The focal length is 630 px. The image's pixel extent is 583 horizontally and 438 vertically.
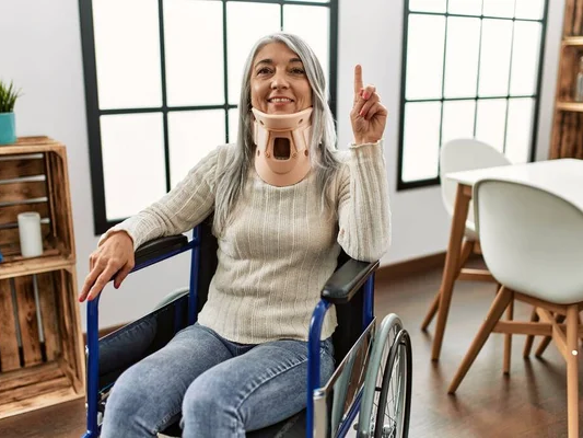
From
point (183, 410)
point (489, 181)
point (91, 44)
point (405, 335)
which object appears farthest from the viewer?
point (91, 44)

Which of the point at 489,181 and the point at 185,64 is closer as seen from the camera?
the point at 489,181

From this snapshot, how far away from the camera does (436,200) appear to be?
3359mm

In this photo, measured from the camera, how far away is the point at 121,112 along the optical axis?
7.67 feet

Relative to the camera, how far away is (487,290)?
3.11 meters

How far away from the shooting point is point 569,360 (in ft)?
6.03

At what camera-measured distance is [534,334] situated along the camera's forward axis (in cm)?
205

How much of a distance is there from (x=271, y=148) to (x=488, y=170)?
1207 mm

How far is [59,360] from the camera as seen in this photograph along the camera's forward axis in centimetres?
229

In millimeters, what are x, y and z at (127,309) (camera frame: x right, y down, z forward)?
(-635, 349, 2440)

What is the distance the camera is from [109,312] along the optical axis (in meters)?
2.40

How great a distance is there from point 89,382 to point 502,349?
175 centimetres

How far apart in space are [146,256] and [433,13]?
231cm

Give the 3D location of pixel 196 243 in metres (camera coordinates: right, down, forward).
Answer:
(-0.23, 0.06, 1.54)

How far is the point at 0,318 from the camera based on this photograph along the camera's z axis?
2156 millimetres

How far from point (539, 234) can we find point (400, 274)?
5.05 feet

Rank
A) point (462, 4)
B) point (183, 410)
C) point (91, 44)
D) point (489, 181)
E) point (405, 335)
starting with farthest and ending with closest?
1. point (462, 4)
2. point (91, 44)
3. point (489, 181)
4. point (405, 335)
5. point (183, 410)

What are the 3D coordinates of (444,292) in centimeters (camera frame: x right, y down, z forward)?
(56, 27, 230)

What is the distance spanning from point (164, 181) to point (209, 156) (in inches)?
41.5

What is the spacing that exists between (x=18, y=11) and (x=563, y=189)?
185cm

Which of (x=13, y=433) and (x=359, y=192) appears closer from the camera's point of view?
(x=359, y=192)

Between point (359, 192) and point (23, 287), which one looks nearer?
point (359, 192)

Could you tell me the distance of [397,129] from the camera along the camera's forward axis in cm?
310
